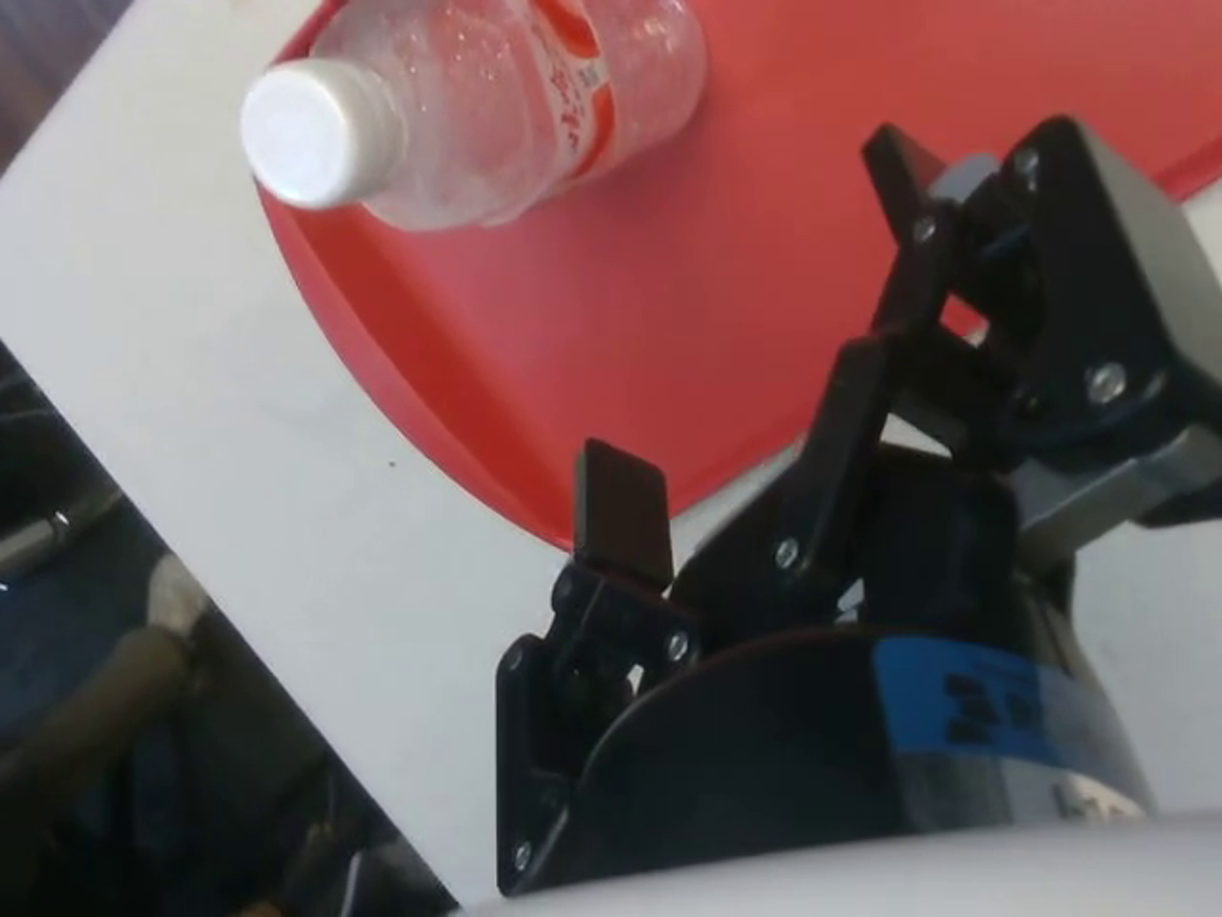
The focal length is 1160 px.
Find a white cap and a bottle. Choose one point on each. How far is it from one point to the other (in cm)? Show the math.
White cap: pixel (325, 132), depth ≈ 25.9 cm
Bottle: pixel (440, 113), depth ≈ 28.5 cm
Offset in the image plane ≈ 2.5 cm
Depth offset = 28.5 − 25.9 = 2.6 cm
Total distance = √(offset in the image plane² + depth offset²) = √(2.5² + 2.6²) = 3.6 cm
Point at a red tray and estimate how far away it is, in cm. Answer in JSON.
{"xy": [663, 314], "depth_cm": 49.5}
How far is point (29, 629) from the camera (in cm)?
201.0
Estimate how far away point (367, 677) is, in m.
0.648
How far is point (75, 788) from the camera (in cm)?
164.3
